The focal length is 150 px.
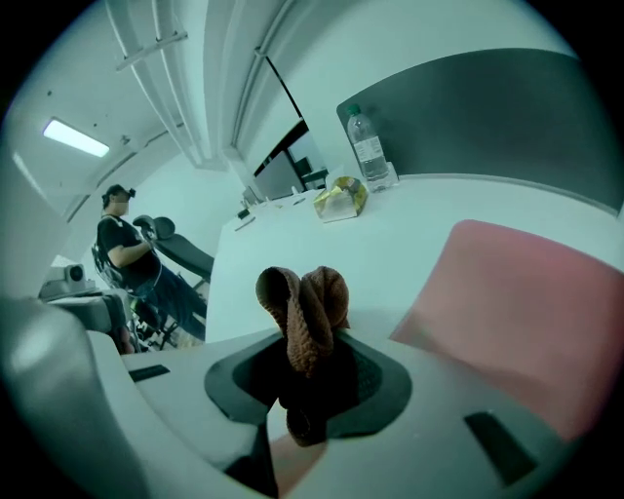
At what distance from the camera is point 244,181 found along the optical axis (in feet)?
7.099

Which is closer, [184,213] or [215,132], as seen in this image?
[215,132]

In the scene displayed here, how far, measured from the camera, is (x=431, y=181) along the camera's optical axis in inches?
10.59

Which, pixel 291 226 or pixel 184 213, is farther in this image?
pixel 184 213

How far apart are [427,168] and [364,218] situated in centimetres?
21.7

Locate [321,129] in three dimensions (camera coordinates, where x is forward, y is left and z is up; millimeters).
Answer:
(701, -56, 711)

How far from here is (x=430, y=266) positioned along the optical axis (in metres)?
0.137

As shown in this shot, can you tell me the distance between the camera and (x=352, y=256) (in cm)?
21.4

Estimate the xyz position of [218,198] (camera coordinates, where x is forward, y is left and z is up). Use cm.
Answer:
(251.8, 181.2, 106.9)

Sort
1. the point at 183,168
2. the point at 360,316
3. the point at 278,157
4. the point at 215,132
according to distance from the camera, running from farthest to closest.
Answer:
the point at 183,168
the point at 215,132
the point at 278,157
the point at 360,316

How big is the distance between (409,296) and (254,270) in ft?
0.998

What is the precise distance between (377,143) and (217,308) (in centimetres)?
51.6

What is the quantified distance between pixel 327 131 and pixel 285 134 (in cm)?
50.2

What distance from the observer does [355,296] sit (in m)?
0.159

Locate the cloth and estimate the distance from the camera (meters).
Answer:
[305, 307], 0.080 meters

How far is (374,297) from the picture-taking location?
146 mm

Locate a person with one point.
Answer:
[126, 244]

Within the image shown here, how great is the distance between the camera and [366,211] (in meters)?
0.304

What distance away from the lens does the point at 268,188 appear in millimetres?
1160
